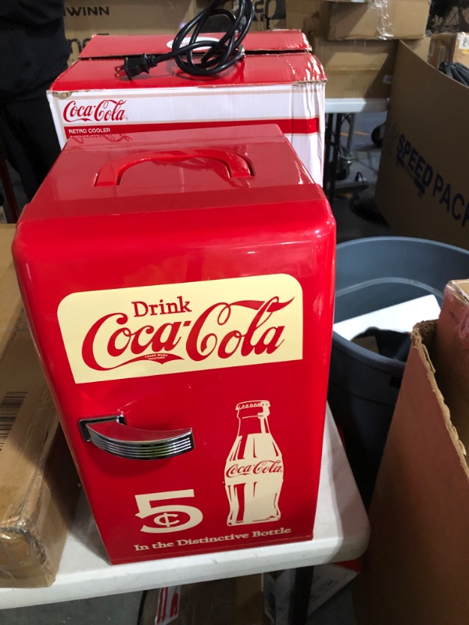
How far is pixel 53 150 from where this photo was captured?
1.47 meters

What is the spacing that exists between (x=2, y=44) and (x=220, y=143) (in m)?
1.13

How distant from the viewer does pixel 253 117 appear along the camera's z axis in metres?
0.62

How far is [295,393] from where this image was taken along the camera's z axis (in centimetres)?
40

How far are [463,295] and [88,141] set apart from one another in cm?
40

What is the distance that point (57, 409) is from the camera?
40 cm

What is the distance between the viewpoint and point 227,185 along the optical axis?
1.30ft

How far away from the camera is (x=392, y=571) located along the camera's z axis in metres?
0.61

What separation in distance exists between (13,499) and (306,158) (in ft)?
1.73

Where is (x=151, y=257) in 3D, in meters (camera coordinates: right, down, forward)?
(-0.06, -0.04, 0.33)

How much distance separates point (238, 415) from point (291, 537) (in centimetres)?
20

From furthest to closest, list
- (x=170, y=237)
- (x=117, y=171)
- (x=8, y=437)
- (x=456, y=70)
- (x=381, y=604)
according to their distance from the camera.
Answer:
(x=456, y=70) > (x=381, y=604) > (x=8, y=437) > (x=117, y=171) > (x=170, y=237)

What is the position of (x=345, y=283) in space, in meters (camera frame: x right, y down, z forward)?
(0.23, -0.06, 1.00)

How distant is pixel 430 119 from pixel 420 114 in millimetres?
70

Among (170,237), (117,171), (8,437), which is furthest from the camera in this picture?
(8,437)

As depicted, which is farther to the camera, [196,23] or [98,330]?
[196,23]

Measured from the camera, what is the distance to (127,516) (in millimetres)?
466

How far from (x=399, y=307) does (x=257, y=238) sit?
0.68 m

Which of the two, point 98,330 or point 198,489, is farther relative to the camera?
point 198,489

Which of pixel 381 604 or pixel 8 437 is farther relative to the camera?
pixel 381 604

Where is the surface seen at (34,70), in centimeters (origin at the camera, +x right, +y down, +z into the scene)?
(-55, -66, 134)

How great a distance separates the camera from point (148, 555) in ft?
1.67

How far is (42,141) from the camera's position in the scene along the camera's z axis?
1.44 m
